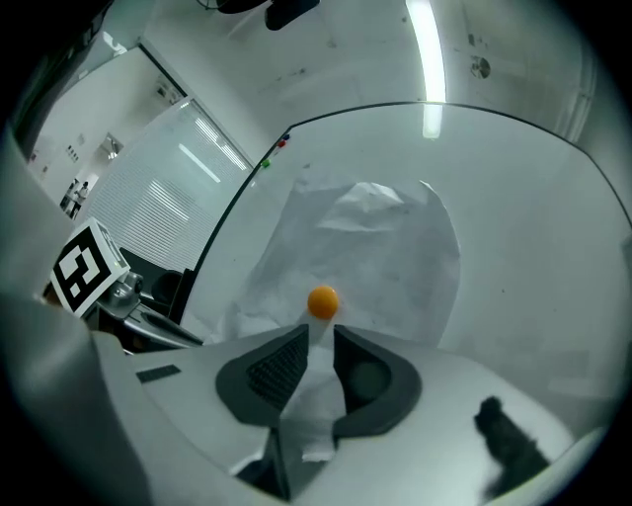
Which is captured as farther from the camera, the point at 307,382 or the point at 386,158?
the point at 386,158

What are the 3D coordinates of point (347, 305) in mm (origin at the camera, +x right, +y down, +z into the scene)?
(26, 48, 128)

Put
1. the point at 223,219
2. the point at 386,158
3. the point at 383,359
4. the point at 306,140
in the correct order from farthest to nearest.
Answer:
1. the point at 306,140
2. the point at 223,219
3. the point at 386,158
4. the point at 383,359

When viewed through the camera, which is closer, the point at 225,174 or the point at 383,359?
the point at 383,359

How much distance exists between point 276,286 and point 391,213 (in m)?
0.151

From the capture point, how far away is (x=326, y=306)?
0.129m

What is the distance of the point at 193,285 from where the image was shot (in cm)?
24.8

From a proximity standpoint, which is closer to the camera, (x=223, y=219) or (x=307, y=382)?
(x=307, y=382)

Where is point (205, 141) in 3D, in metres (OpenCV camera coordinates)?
(-1.131, -1.120, 1.085)

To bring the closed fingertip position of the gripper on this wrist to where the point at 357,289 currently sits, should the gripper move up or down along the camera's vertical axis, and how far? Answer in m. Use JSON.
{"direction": "up", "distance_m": 0.020}

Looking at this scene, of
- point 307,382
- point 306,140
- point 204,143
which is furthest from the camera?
point 204,143

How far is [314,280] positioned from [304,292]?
0.052 feet

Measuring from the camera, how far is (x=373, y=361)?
0.065 metres

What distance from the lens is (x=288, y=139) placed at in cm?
39.2

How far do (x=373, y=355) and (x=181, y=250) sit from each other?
1624mm

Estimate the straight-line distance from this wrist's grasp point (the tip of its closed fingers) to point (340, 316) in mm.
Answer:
34

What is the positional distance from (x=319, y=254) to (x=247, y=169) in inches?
76.56

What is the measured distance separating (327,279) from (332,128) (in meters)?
0.387

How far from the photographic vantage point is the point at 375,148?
0.217 m

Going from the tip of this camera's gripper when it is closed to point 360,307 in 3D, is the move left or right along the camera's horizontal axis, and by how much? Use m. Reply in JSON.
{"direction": "right", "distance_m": 0.044}

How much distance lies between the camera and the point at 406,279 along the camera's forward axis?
4.61 inches

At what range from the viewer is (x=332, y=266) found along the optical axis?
15.1 cm

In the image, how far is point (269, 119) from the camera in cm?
165.0

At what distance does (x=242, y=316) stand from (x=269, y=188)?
241 millimetres

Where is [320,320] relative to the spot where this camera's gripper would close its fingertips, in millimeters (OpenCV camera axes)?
(9, 10, 24)

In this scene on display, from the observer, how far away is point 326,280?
5.78 inches

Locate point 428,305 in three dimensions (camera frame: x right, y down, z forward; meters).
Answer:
(0.090, 0.043, 0.102)
